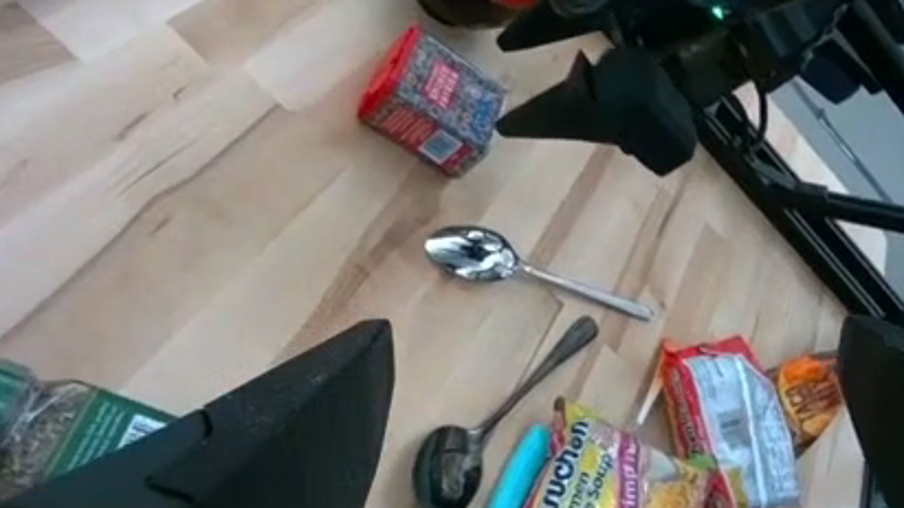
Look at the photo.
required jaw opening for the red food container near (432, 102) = 83 mm.
